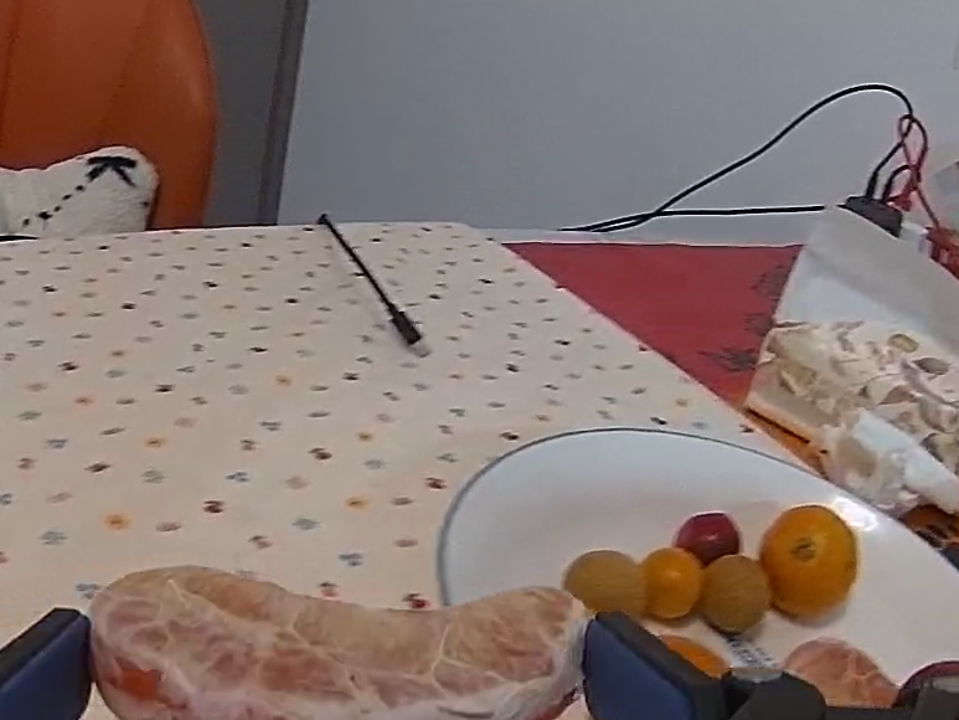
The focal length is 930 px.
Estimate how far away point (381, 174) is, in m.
1.628
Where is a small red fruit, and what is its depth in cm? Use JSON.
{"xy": [707, 538], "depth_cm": 31.1}
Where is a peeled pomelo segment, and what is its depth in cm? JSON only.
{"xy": [252, 683], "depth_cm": 12.8}
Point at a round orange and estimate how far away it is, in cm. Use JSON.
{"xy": [810, 549], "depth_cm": 29.0}
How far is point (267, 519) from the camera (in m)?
0.327
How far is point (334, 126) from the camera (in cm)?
174.1
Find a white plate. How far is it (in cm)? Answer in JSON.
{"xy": [562, 498], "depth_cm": 31.6}
